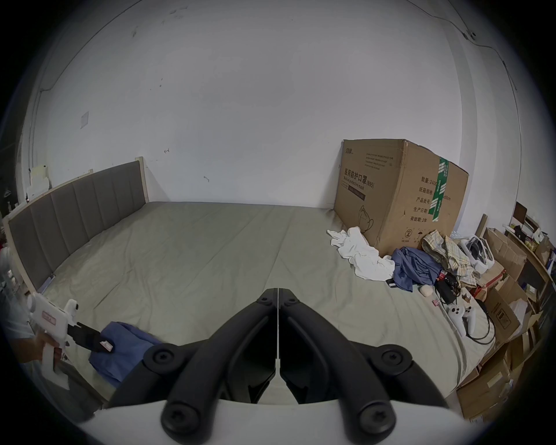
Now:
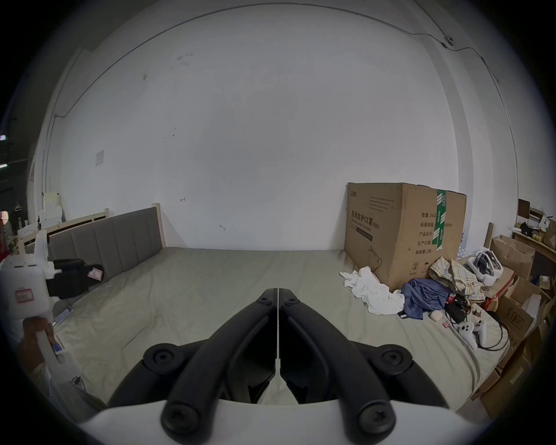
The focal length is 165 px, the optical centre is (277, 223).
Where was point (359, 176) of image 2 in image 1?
[355, 133]
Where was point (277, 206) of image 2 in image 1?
[266, 157]
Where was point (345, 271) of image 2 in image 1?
[332, 230]
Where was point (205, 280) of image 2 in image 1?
[183, 232]
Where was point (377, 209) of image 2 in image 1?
[373, 167]
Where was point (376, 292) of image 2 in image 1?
[364, 254]
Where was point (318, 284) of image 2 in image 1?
[303, 240]
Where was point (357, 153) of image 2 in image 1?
[357, 111]
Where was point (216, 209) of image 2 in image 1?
[201, 160]
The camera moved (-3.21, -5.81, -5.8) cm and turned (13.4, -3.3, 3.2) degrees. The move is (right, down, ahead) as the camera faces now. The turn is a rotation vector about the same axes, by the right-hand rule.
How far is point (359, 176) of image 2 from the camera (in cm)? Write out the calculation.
Match in image 1: (355, 133)
Lens distortion: too large to triangulate
Depth by eye: about 108.1 cm
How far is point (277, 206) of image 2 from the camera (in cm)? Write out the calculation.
Match in image 1: (266, 157)
Lens distortion: small
With the camera's turn undone = (266, 157) rotated by (-13.4, 3.3, -3.2) degrees = (274, 199)
Shift in y = 199 - 206 = -7 px, too small to triangulate
Depth by eye: about 115.6 cm
